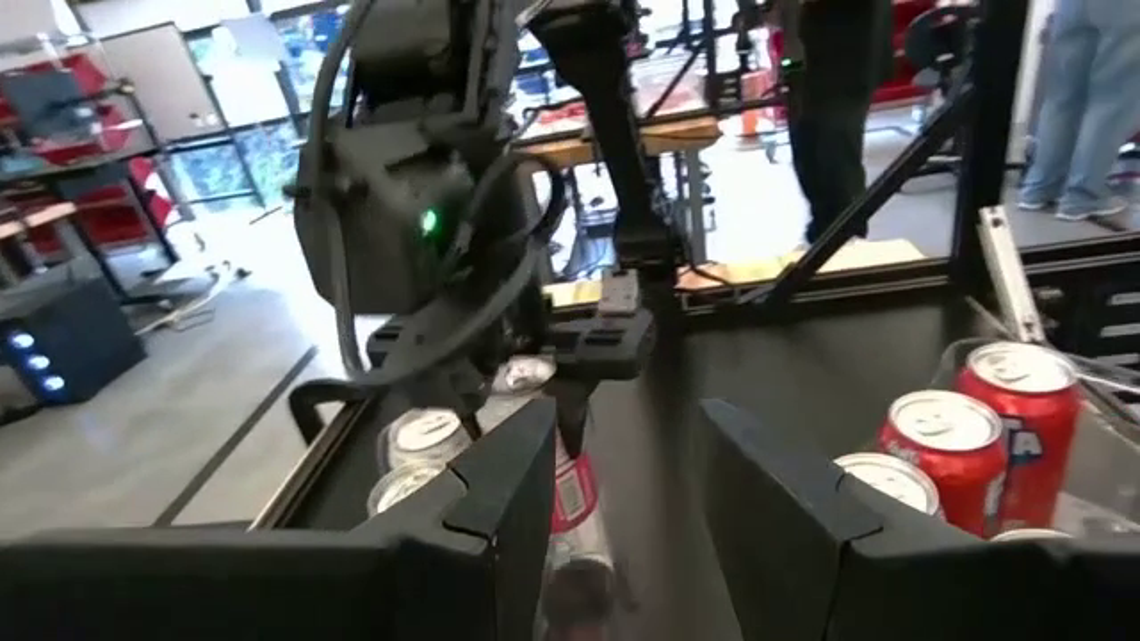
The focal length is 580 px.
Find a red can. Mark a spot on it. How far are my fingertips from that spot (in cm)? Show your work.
Where the fingertips would meet: pixel (629, 427), depth ~ 11.0 cm
Red can: pixel (1019, 376), depth ~ 35.5 cm
Ahead = object depth - fingertip depth = 35.5 - 11.0 = 24.5 cm
Right of the fingertips ~ 26.6 cm
Down from the fingertips ~ 1.2 cm
Straight-line distance = sqrt(ahead**2 + right**2 + down**2) = sqrt(24.5**2 + 26.6**2 + 1.2**2) = 36.2 cm
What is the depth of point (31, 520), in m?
2.053
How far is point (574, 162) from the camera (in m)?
2.010
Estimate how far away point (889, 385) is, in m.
0.570
